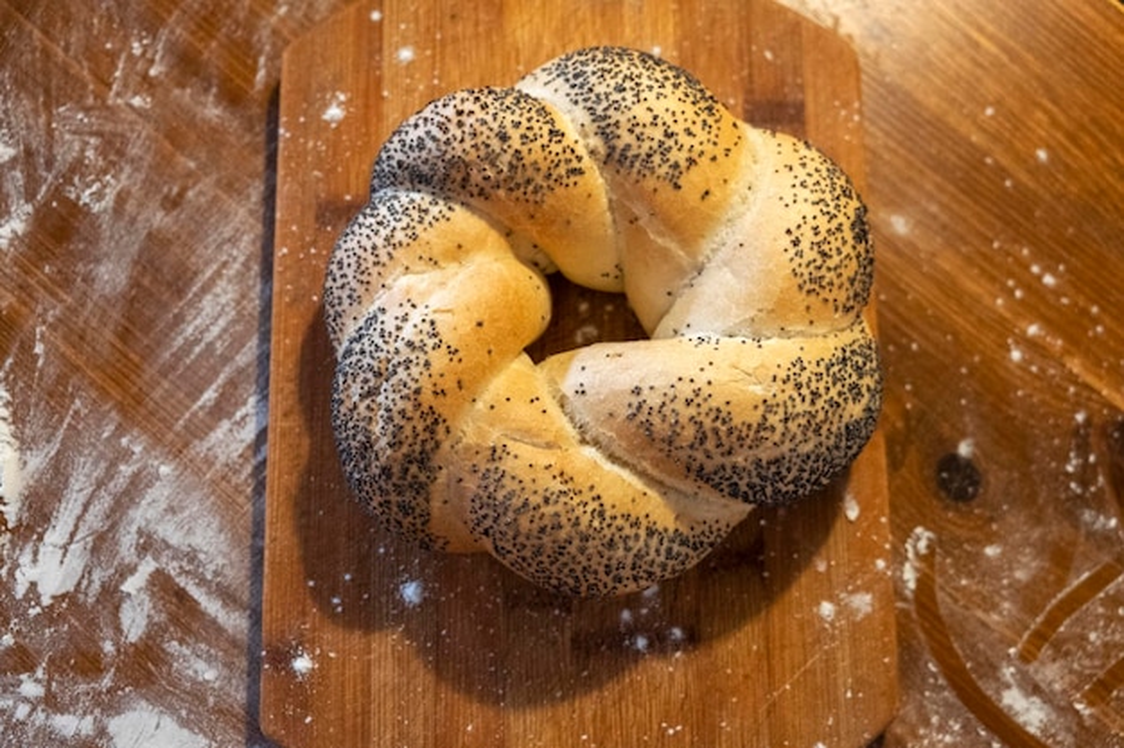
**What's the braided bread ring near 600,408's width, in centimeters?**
18.0 cm

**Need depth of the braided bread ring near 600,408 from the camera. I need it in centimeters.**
53.0 cm

